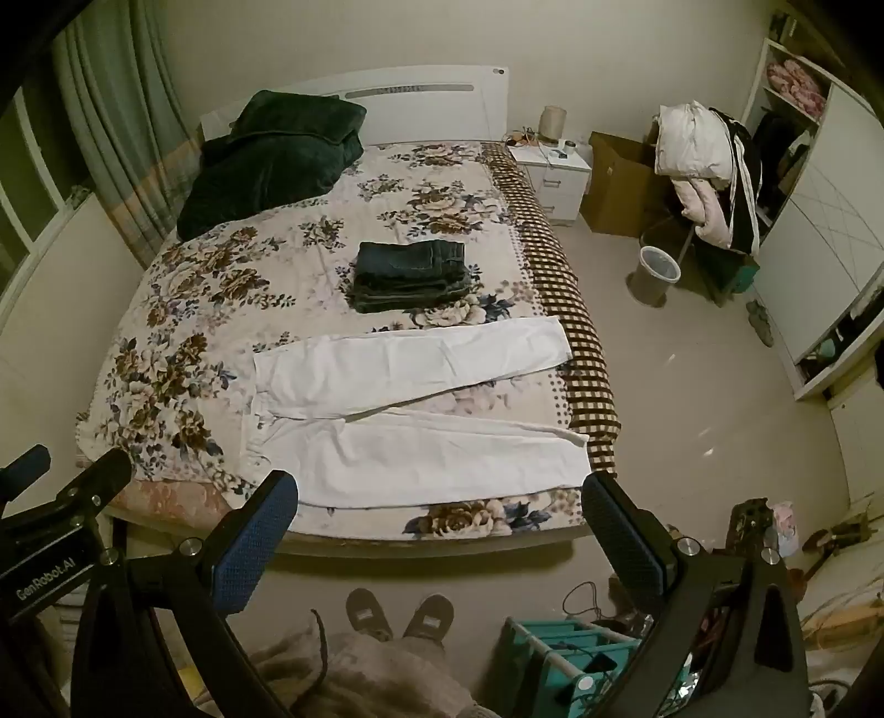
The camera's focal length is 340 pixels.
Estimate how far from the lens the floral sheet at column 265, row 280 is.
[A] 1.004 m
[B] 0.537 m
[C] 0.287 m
A
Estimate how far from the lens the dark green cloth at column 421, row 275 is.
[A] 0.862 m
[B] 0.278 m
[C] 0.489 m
A
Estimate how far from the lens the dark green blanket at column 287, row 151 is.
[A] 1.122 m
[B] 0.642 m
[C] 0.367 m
A
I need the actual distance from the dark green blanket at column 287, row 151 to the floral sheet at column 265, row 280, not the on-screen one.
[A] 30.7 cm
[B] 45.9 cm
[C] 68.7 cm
C
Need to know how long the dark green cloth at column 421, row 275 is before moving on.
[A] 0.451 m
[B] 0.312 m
B
